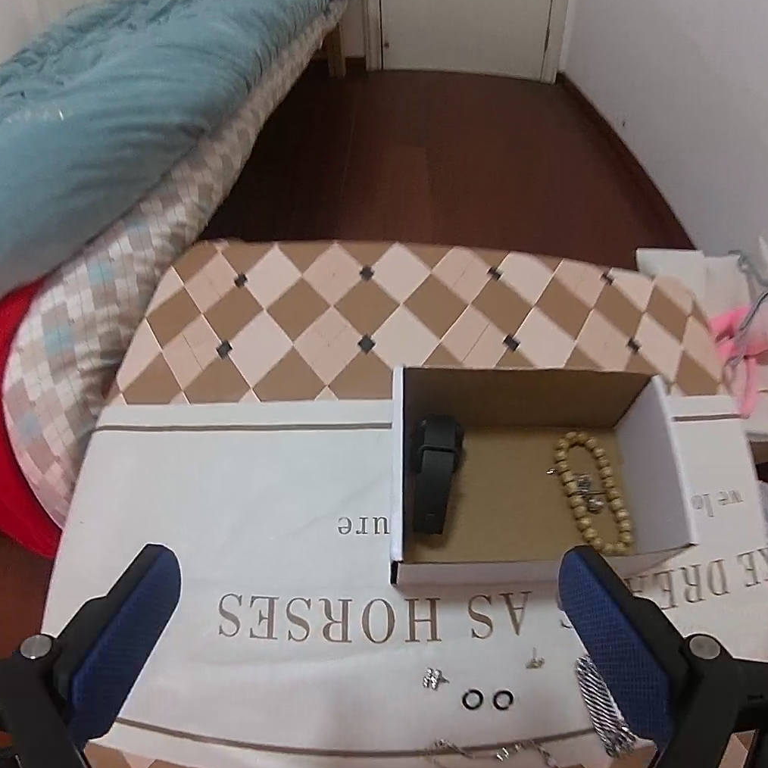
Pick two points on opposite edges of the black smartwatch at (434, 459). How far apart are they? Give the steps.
Physical span ~ 7.4 cm
Endpoints: (427, 534), (439, 415)
Apparent span = sqrt((439 - 427)**2 + (534 - 415)**2) = 120 px
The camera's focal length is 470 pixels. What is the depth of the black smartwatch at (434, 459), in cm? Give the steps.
Depth = focal length * physical span / apparent span = 470 * 7.4 / 120 = 29.0 cm
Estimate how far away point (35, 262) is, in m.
0.363
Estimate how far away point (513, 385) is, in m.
0.289
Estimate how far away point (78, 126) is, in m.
0.361
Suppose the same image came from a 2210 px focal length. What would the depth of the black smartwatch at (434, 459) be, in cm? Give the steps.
Depth = focal length * physical span / apparent span = 2210 * 7.4 / 120 = 136.3 cm
